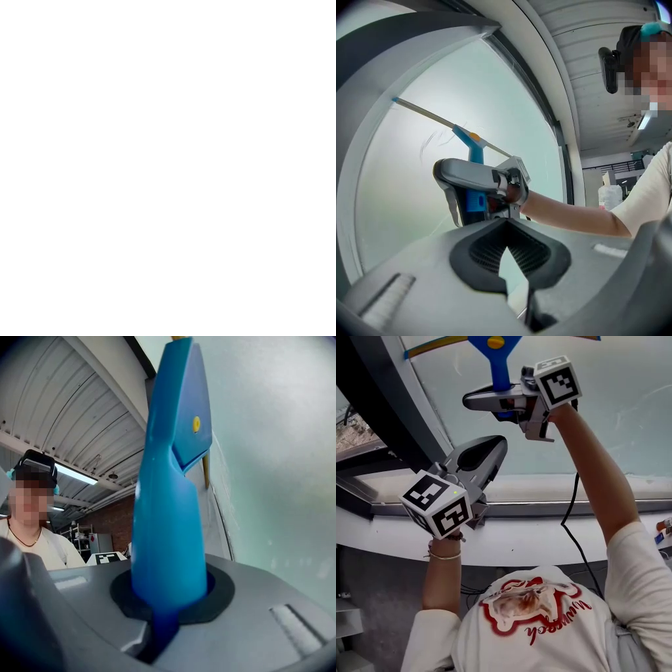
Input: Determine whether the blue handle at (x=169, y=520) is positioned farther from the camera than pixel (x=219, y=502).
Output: No
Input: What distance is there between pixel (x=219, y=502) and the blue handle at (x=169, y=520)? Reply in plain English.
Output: Straight line: 0.17 meters.
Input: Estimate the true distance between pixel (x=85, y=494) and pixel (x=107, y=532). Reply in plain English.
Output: They're about 1.44 meters apart.
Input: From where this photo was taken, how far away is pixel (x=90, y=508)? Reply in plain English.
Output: 3.12 meters, roughly.
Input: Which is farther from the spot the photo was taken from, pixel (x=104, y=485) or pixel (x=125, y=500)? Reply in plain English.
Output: My answer is pixel (x=125, y=500).
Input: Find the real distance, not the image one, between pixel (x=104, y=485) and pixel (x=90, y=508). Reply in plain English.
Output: Straight line: 1.49 meters.
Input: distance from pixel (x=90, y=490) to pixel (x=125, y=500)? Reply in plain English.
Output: About 1.16 meters apart.
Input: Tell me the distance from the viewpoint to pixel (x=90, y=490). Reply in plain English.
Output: Its depth is about 2.66 meters.
